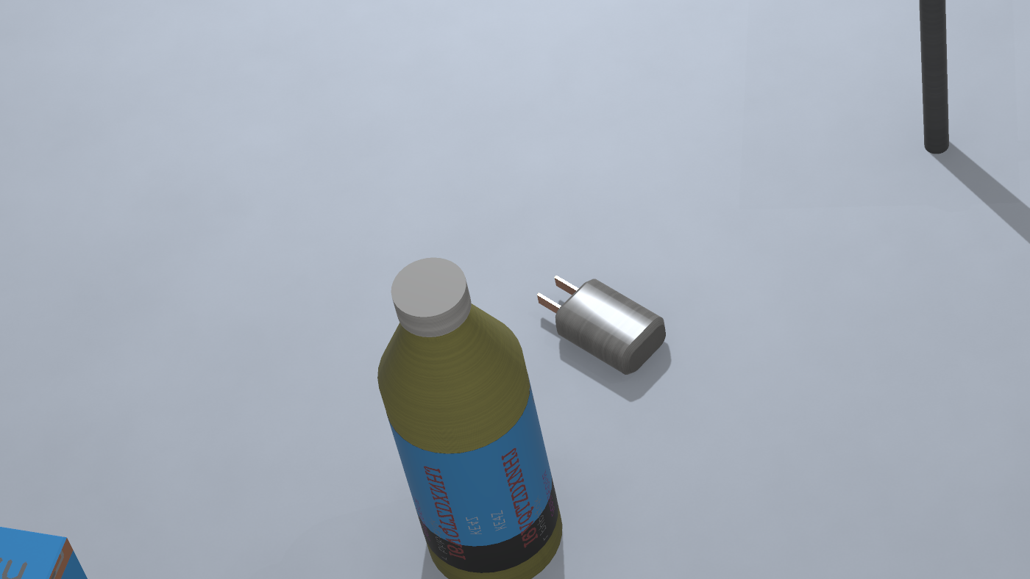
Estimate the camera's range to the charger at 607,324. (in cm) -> 122.4 cm
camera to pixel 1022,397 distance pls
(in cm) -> 118.9 cm
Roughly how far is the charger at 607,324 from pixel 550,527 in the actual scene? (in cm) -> 11.3 cm
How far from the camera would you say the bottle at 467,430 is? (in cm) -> 107.3 cm
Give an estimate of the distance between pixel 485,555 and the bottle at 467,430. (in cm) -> 9.1 cm
